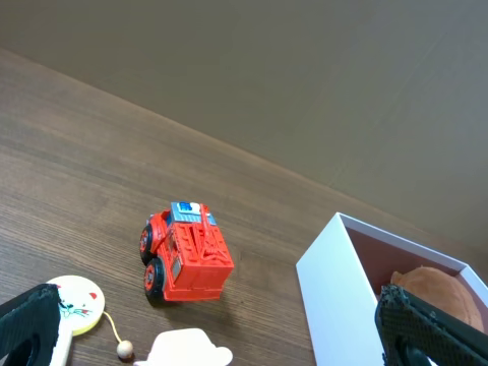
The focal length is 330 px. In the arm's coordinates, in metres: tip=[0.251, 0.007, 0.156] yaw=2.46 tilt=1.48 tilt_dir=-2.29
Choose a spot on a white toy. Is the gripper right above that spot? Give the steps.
White toy: at (182, 347)
Where the gripper would land: below the image
Offset right in the image: about 0.030 m
Offset up in the image: about 0.065 m
Image right, in the arm's axes = (cos(yaw), sin(yaw)) = (cos(2.46), sin(2.46)) = (-0.777, 0.630)
Image up, in the arm's axes = (-sin(yaw), cos(yaw)) = (-0.630, -0.777)
Move = offset right * image right + offset up * image up = 0.030 * (-0.777, 0.630) + 0.065 * (-0.630, -0.777) = (-0.064, -0.032) m
Target = tip + move = (0.251, 0.007) + (-0.064, -0.032) = (0.187, -0.025) m
Length of the move = sqrt((-0.064)^2 + (-0.032)^2) = 0.072 m
Lined up (within 0.02 m)? 0.072 >= 0.02, so no
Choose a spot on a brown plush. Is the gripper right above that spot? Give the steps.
Brown plush: at (430, 284)
Where the gripper would land: below the image
Offset right in the image: about 0.287 m
Offset up in the image: about 0.181 m
Image right, in the arm's axes = (cos(yaw), sin(yaw)) = (cos(2.46), sin(2.46)) = (-0.777, 0.630)
Image up, in the arm's axes = (-sin(yaw), cos(yaw)) = (-0.630, -0.777)
Move = offset right * image right + offset up * image up = 0.287 * (-0.777, 0.630) + 0.181 * (-0.630, -0.777) = (-0.337, 0.040) m
Target = tip + move = (0.251, 0.007) + (-0.337, 0.040) = (-0.086, 0.047) m
Length of the move = sqrt((-0.337)^2 + 0.040^2) = 0.339 m
Lined up (within 0.02 m)? 0.339 >= 0.02, so no
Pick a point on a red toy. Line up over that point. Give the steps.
Red toy: at (184, 250)
Where the gripper would land: below the image
Offset right in the image: about 0.015 m
Offset up in the image: about 0.129 m
Image right, in the arm's axes = (cos(yaw), sin(yaw)) = (cos(2.46), sin(2.46)) = (-0.777, 0.630)
Image up, in the arm's axes = (-sin(yaw), cos(yaw)) = (-0.630, -0.777)
Move = offset right * image right + offset up * image up = 0.015 * (-0.777, 0.630) + 0.129 * (-0.630, -0.777) = (-0.093, -0.091) m
Target = tip + move = (0.251, 0.007) + (-0.093, -0.091) = (0.158, -0.084) m
Length of the move = sqrt((-0.093)^2 + (-0.091)^2) = 0.130 m
Lined up before moving (within 0.02 m)? 0.130 >= 0.02, so no
